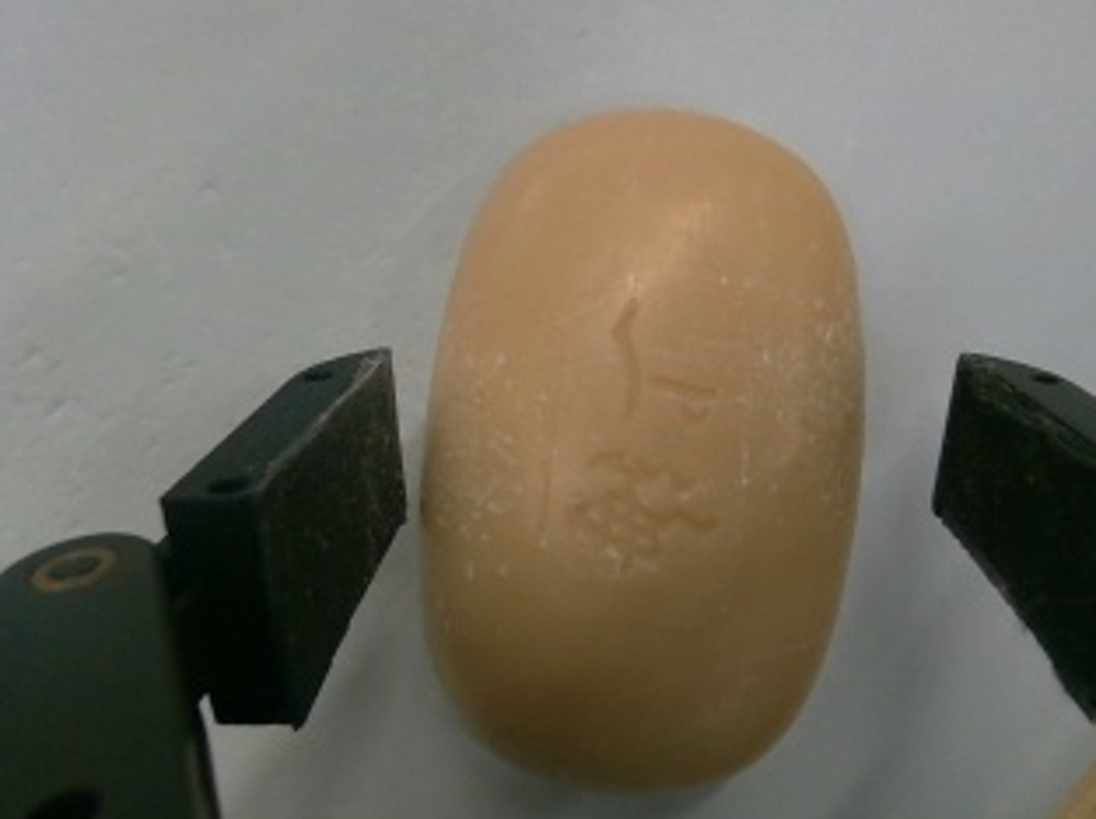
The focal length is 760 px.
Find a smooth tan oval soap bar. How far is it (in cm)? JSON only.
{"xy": [642, 477], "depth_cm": 8.0}
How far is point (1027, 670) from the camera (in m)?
0.121
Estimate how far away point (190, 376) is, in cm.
11.7
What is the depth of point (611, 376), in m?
0.080
